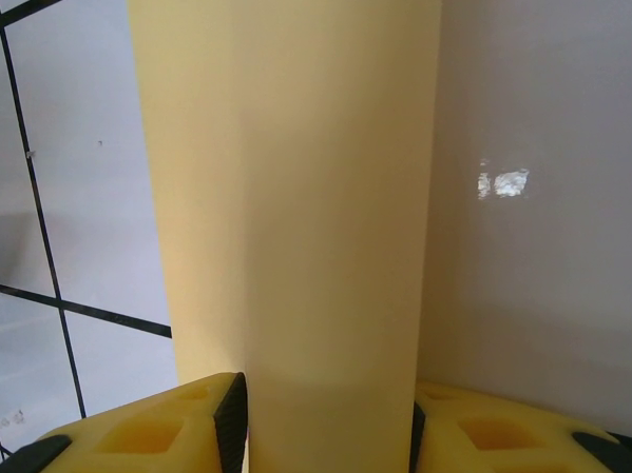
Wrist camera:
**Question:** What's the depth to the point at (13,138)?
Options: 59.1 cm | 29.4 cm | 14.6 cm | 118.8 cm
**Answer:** 14.6 cm

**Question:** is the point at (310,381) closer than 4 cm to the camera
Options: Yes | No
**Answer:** No

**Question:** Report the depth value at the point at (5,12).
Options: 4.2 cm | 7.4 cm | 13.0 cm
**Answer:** 13.0 cm

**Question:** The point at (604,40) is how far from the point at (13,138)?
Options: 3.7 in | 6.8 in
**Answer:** 6.8 in

